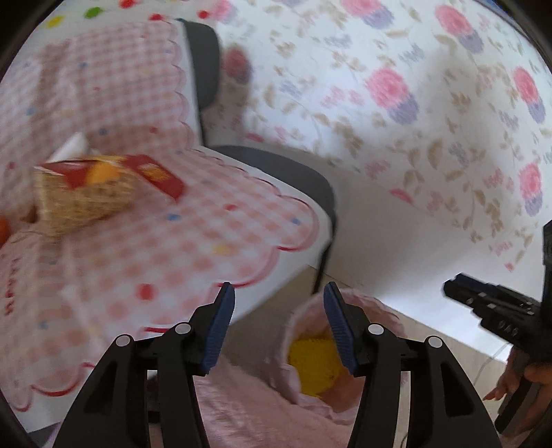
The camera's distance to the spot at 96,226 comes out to 19.1 centimeters.
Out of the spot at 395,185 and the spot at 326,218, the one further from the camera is the spot at 395,185.
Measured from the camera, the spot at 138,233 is 20.0 centimeters away.
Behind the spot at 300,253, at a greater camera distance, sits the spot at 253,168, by 11.7 centimeters.
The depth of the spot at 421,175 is 45.4 centimeters.
